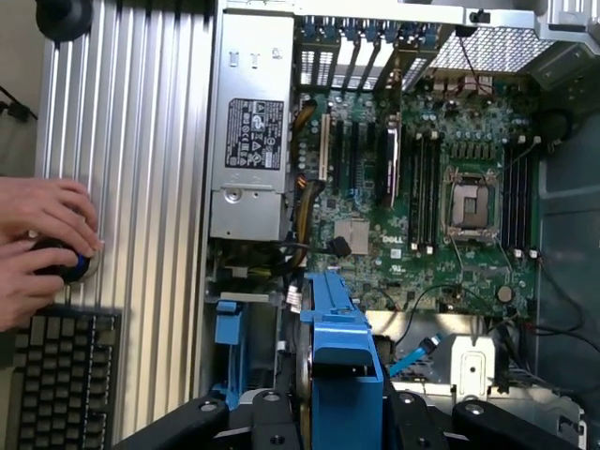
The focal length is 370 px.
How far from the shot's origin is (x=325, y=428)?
0.10m

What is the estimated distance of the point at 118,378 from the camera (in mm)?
496

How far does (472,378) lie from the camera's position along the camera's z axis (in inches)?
15.71

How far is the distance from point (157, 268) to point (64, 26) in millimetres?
359

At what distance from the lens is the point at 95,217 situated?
490 millimetres

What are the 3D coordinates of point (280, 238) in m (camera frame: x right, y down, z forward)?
(-0.018, 0.009, 0.367)

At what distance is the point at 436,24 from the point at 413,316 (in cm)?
34.6

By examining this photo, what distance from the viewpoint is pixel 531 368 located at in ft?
1.57

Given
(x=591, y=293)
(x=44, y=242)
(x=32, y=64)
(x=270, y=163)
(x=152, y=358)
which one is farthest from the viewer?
(x=32, y=64)

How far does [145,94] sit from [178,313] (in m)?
0.31

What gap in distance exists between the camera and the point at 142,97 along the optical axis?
1.690ft

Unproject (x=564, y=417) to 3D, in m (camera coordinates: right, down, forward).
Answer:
(0.269, 0.190, 0.369)

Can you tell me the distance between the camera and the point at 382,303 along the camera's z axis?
484 mm

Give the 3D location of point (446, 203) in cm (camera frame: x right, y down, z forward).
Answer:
(19.5, -3.4, 48.7)

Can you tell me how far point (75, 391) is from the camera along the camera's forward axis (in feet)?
1.51

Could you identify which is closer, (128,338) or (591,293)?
(591,293)

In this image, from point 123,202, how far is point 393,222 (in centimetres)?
36.8

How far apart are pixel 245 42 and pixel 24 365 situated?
472 mm

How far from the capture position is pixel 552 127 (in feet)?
1.51

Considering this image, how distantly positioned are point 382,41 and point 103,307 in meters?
0.48

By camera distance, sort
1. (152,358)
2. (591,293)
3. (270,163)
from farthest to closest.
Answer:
(152,358), (591,293), (270,163)

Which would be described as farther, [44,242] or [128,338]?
[128,338]

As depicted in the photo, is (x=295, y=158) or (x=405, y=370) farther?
(x=295, y=158)
